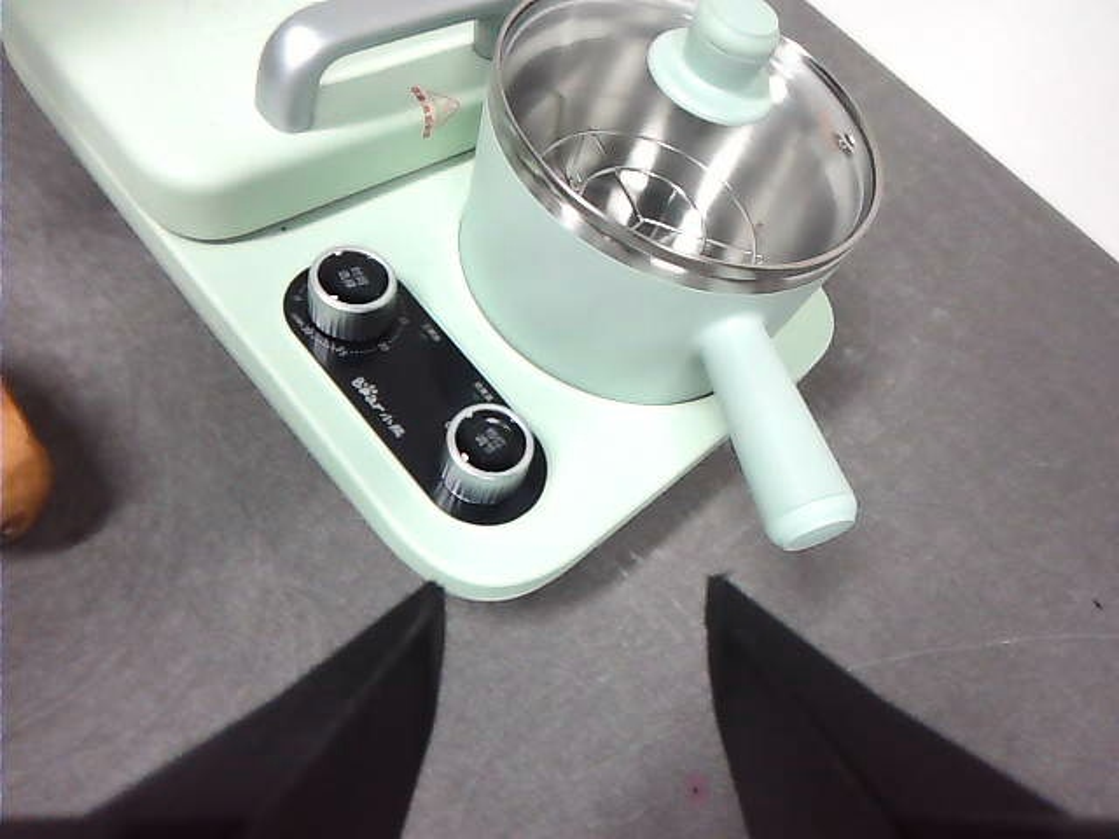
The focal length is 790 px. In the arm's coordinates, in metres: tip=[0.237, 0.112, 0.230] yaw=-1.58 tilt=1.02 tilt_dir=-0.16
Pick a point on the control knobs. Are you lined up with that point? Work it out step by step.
Control knobs: pixel (490, 444)
Where the gripper would land if lowered vertically: (423, 827)
Gap right in the image: about 0.000 m
Gap up in the image: about 0.114 m
Image right, in the arm's axes = (cos(yaw), sin(yaw)) = (cos(-1.58), sin(-1.58)) = (-0.009, -1.000)
Image up, in the arm's axes = (-sin(yaw), cos(yaw)) = (1.000, -0.009)
Move = gap right * image right + gap up * image up = 0.000 * (-0.009, -1.000) + 0.114 * (1.000, -0.009) = (0.114, -0.001) m
Target = tip + move = (0.237, 0.112) + (0.114, -0.001) = (0.351, 0.111) m
Length of the move = sqrt(0.114^2 + (-0.001)^2) = 0.114 m
Lined up (within 0.02 m)? 0.114 >= 0.02, so no
